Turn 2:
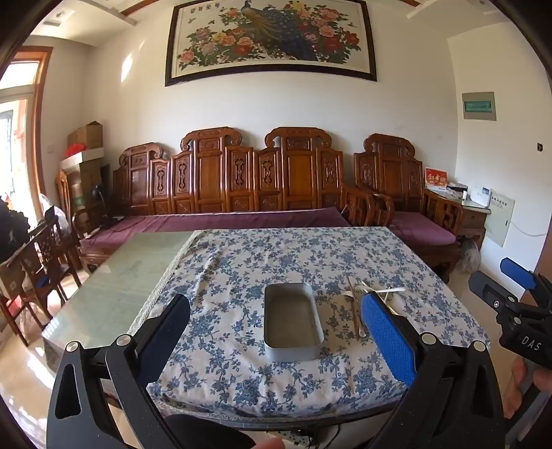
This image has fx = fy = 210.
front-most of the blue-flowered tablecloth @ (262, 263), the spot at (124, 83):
The blue-flowered tablecloth @ (262, 263).
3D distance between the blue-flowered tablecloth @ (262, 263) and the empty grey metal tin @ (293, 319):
0.290 metres.
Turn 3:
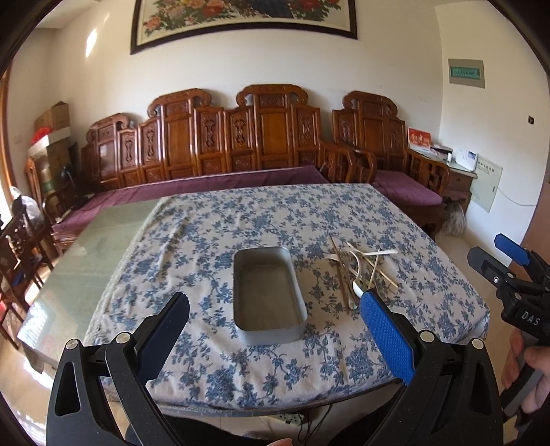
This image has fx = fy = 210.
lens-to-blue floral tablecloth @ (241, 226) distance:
0.650 metres.
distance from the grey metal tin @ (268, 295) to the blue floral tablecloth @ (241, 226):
0.283 metres.
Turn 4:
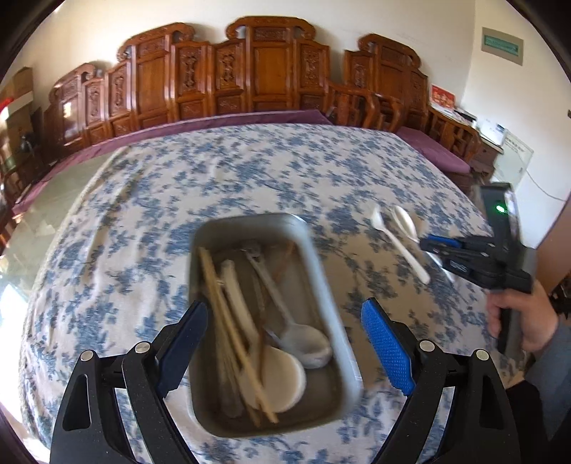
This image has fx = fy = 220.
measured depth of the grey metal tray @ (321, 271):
0.196 metres.
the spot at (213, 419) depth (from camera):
0.138 metres.
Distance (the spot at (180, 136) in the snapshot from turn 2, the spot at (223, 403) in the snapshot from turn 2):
1.844 metres.
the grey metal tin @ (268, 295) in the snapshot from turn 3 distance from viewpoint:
0.428 metres.
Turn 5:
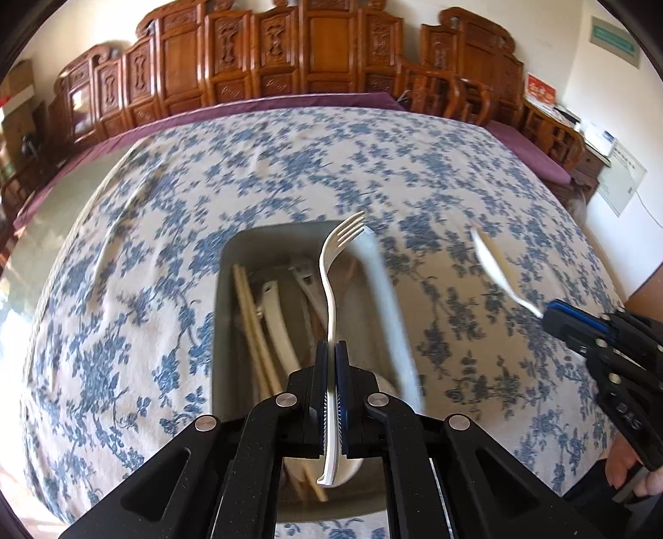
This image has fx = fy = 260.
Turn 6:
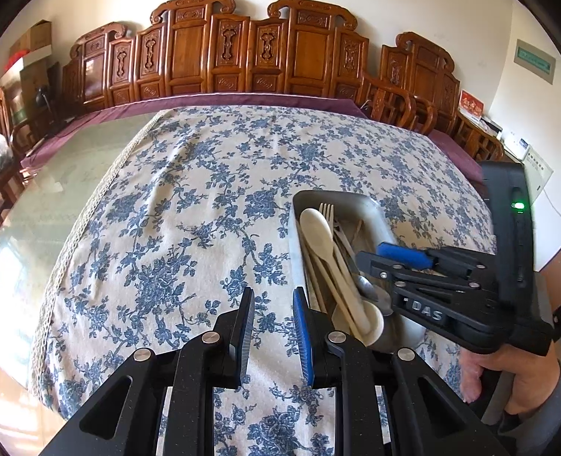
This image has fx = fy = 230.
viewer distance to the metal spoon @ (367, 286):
0.231 metres.
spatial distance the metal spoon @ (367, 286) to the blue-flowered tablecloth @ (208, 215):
0.232 metres.
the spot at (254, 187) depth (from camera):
0.369 metres.
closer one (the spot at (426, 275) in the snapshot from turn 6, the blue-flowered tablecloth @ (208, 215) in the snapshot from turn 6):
The spot at (426, 275) in the snapshot from turn 6.
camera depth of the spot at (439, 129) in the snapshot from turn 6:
1.268 metres.
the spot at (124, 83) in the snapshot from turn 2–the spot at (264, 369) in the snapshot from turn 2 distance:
2.456 metres.
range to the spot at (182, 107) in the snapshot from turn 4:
0.999 metres.
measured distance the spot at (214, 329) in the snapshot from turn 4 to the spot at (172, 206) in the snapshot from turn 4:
0.227 metres.
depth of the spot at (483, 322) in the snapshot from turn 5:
0.223 metres.
